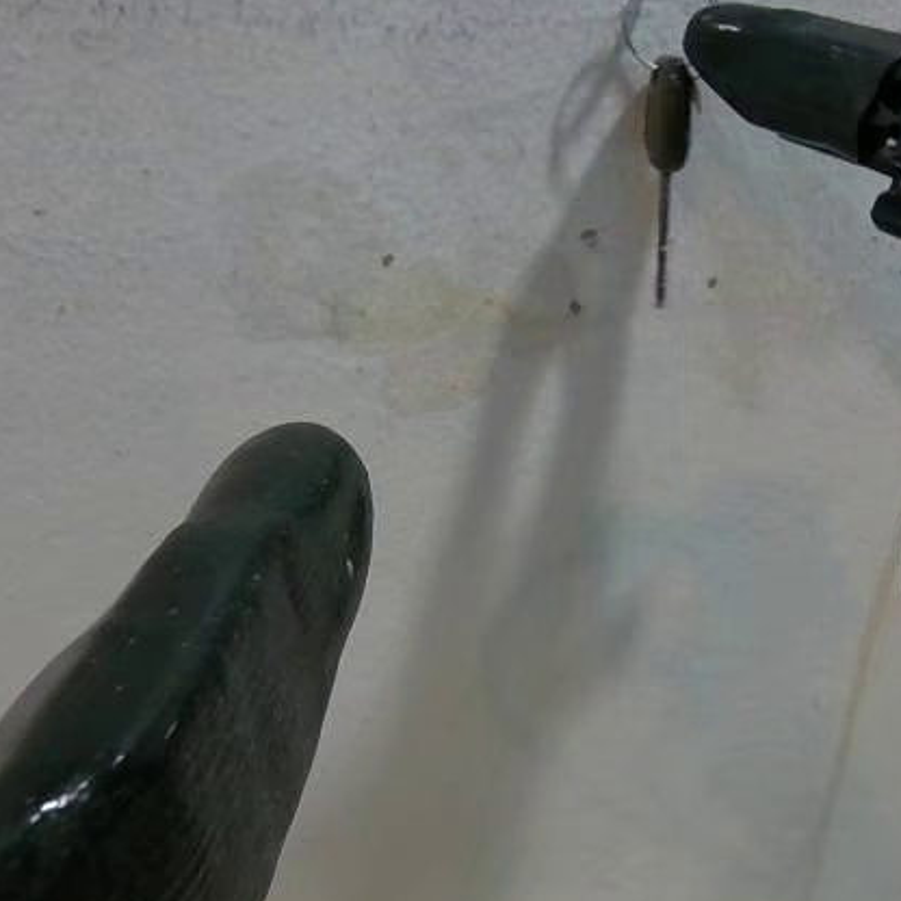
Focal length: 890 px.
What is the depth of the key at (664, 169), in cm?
30.0
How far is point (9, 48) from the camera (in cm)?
23.2
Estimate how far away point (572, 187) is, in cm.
29.8
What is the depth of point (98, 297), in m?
0.266
